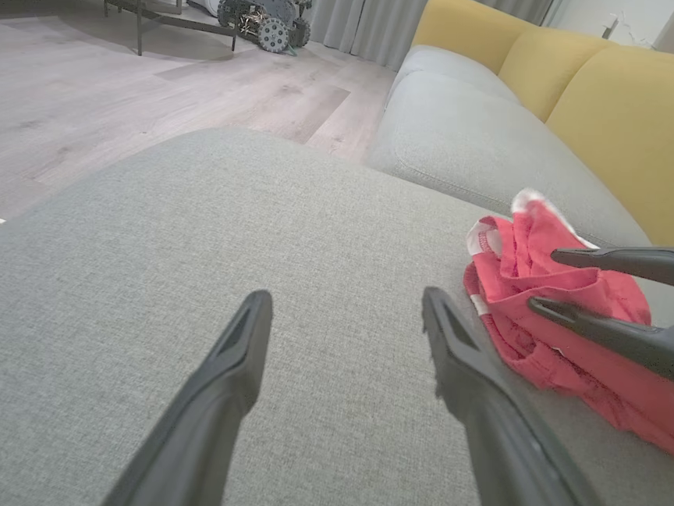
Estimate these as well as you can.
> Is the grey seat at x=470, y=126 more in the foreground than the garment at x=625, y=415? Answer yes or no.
No
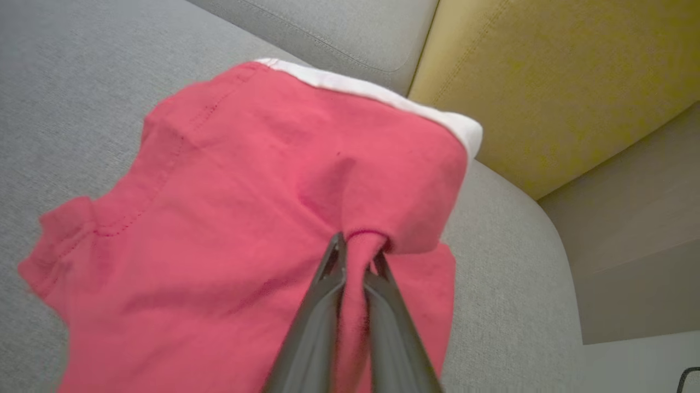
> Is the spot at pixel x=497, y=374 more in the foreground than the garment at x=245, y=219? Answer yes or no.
No
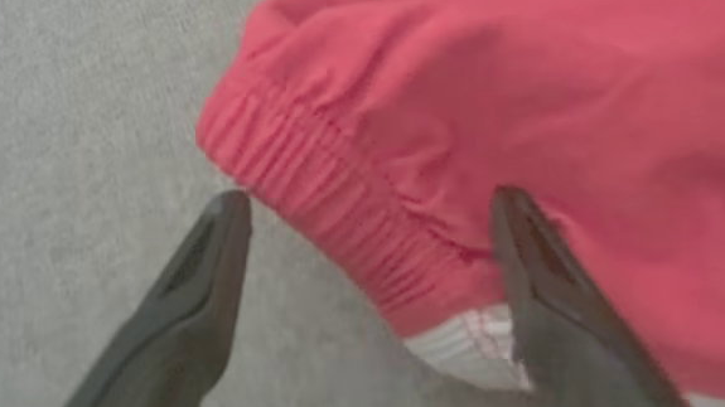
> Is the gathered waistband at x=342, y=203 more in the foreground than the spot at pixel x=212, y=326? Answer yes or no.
No
